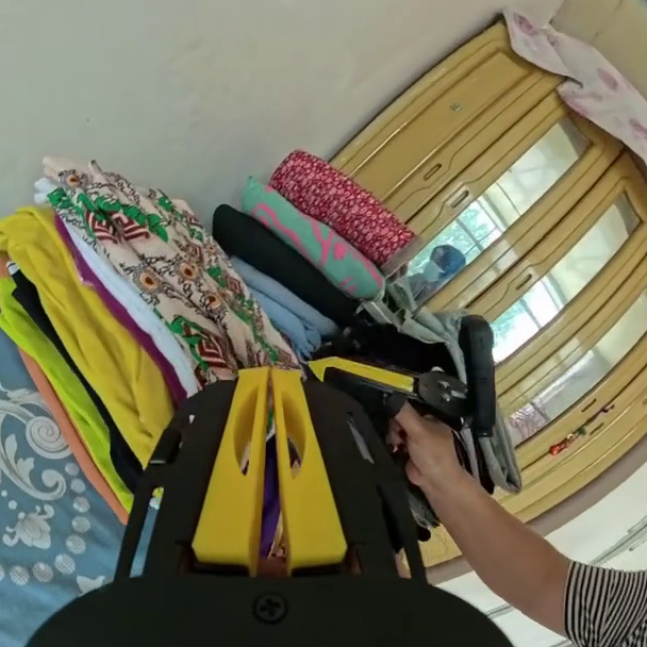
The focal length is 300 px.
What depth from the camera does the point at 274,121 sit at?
91.6 centimetres

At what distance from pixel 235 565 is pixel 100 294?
0.234 m

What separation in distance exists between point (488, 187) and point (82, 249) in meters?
1.246

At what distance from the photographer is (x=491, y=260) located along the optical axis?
3.660 feet

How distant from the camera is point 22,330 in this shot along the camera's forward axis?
0.679 feet

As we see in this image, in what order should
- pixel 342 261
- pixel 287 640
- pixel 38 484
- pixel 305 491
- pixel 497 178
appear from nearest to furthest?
pixel 287 640, pixel 305 491, pixel 38 484, pixel 342 261, pixel 497 178

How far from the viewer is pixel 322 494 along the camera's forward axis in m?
0.069

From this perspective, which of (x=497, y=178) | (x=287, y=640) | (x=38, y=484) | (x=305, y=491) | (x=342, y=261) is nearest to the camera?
(x=287, y=640)

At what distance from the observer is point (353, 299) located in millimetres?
721

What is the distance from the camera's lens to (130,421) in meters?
0.174

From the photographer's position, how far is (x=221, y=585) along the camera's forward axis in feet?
0.129

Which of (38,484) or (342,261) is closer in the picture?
(38,484)

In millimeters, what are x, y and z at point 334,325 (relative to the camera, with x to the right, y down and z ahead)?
(28, 3, 748)

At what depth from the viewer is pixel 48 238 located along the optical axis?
19.8 cm

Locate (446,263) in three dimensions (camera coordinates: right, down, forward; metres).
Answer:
(0.501, -0.254, 1.187)

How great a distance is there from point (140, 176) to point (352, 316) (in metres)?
0.666

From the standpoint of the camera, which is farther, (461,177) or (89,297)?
(461,177)

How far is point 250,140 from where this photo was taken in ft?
2.981

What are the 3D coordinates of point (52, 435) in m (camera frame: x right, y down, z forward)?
(-0.290, 0.110, 0.218)

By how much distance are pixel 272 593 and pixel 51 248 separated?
0.307 m

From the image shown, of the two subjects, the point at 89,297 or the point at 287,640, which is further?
the point at 89,297

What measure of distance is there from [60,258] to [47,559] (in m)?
0.278
